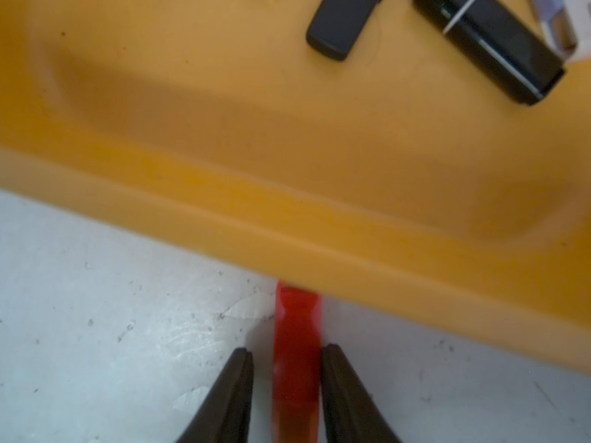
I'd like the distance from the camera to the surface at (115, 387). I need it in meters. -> Approximately 0.098 meters.
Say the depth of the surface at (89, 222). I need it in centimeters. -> Approximately 9.9 centimeters.
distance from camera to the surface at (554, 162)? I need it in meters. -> Approximately 0.097 meters.
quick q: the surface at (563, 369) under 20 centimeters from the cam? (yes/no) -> Yes.
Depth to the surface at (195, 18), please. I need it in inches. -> Approximately 3.8 inches.
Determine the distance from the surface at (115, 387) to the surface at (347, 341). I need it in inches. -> Approximately 3.7 inches.
